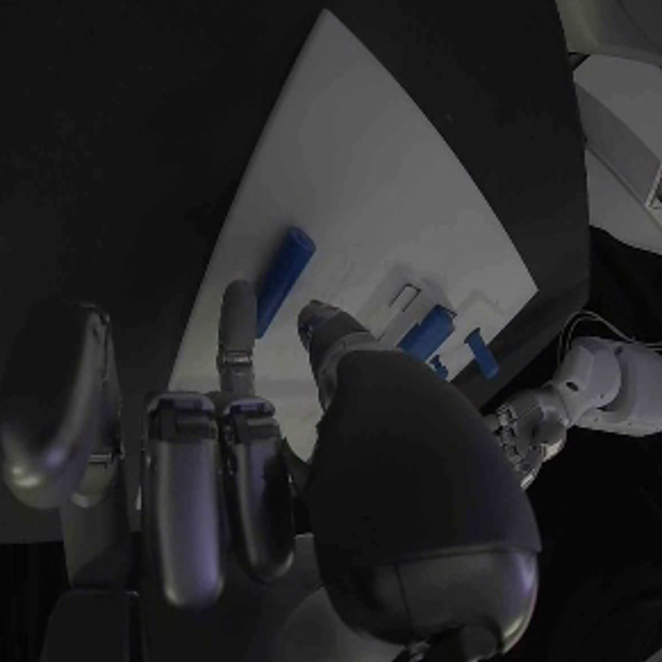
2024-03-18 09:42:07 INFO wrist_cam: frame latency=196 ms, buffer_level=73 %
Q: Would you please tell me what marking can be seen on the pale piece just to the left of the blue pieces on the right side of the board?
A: A thin, dark angular outline
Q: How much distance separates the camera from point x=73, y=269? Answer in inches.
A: 4.0
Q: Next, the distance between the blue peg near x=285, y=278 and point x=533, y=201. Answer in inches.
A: 9.0
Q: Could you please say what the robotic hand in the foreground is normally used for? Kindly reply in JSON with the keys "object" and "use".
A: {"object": "robotic hand", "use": "grasping and handling objects"}
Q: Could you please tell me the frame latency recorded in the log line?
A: The recorded frame latency is 196 ms.
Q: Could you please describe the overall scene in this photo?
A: A dark robotic hand reaches over a pale, pointed board lying on a dark surface, with several blue pieces resting on the board. A second, lighter robotic hand is visible at the right. The lighting is quite dim.
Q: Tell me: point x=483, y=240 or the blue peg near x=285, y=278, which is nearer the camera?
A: blue peg near x=285, y=278
